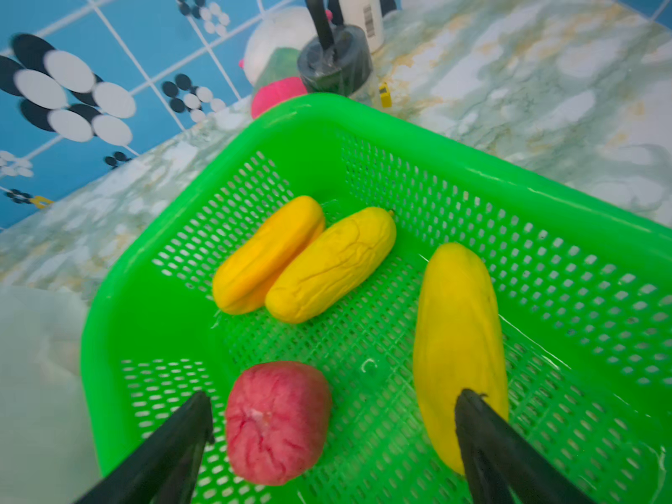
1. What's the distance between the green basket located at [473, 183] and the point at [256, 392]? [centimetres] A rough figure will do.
17
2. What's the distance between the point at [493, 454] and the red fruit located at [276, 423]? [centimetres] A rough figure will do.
12
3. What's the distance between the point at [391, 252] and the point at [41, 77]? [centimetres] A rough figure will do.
55
